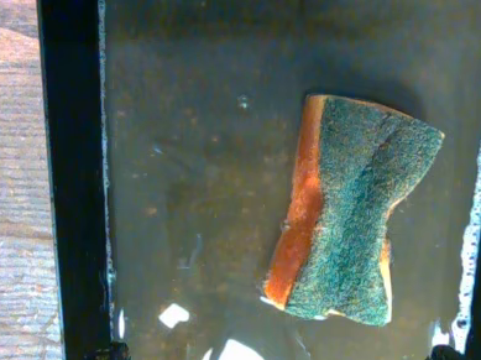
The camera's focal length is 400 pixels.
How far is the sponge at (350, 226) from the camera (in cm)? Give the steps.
Physical span ≈ 8.5 cm
Endpoints: (331, 313), (377, 105)
Span in pixels = √((377 − 331)² + (313 − 105)²) = 213 px
Depth = focal length × physical span / span in pixels = 400 × 8.5 / 213 = 16.0 cm
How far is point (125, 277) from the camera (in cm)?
18.1
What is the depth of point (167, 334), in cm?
18.9
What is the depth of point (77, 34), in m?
0.144
